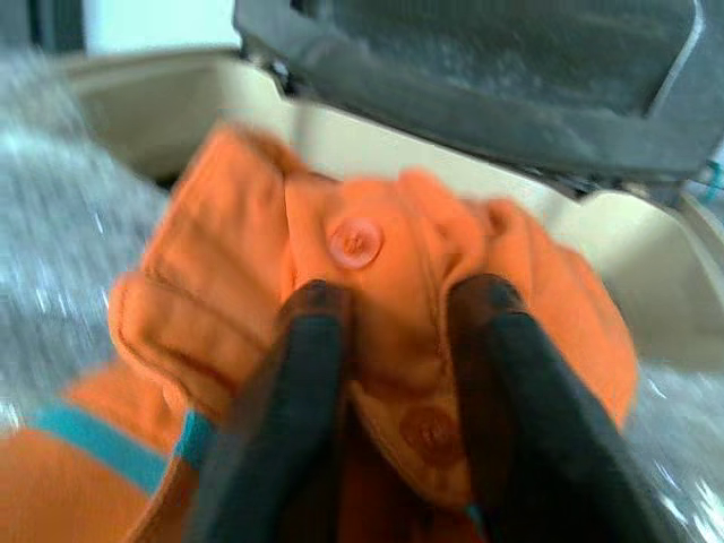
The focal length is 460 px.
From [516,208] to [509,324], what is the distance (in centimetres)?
4.7

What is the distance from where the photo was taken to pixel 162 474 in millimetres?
77

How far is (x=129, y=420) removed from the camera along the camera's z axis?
8.4 cm

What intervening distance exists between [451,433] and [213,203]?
7.5 centimetres

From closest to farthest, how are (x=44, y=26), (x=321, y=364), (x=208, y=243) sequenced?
(x=321, y=364) < (x=208, y=243) < (x=44, y=26)

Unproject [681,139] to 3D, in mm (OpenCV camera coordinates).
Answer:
(225, -89, 322)

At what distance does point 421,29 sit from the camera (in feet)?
1.172

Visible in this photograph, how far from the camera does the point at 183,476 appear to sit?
7.4 centimetres

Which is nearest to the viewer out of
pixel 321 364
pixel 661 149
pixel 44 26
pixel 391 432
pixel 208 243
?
pixel 321 364

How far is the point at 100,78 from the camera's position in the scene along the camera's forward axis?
30.7 centimetres

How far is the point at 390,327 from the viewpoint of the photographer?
0.096 metres

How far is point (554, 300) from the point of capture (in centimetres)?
10.2

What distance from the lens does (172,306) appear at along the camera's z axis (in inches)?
3.78

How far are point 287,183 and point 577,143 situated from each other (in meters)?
0.292

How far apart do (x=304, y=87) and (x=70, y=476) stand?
1.214 ft

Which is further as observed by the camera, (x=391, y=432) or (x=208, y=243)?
(x=208, y=243)

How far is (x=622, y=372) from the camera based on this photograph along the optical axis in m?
0.099

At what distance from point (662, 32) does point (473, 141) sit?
0.449ft

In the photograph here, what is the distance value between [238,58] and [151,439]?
40.1 cm

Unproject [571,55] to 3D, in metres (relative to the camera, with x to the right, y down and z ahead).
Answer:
(0.149, -0.150, 0.325)

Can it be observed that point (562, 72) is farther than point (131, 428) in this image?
Yes

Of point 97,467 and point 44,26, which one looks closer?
point 97,467

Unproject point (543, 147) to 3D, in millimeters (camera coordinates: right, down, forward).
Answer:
(136, -89, 343)
